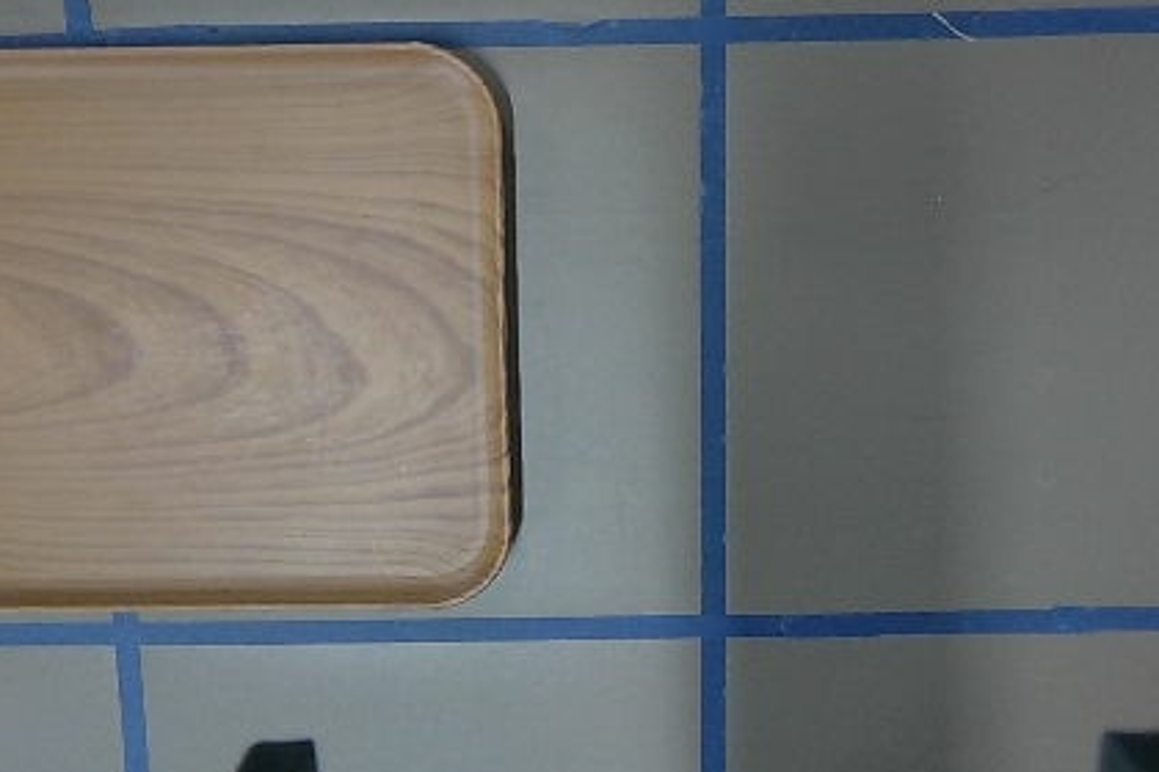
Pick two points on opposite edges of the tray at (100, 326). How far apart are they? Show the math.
Actual span ≈ 22.4 cm
Edge pixels: (109, 50), (114, 604)
Span in pixels = sqrt((114 - 109)^2 + (604 - 50)^2) = 554 px
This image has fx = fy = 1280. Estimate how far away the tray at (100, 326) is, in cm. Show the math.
Distance = focal length * actual span / span in pixels = 1280 * 22.4 / 554 = 51.8 cm
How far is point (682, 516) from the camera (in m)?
0.519
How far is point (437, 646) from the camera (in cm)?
52.9
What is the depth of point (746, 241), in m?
0.502
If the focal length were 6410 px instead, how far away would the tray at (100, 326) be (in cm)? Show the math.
Distance = focal length * actual span / span in pixels = 6410 * 22.4 / 554 = 259.2 cm
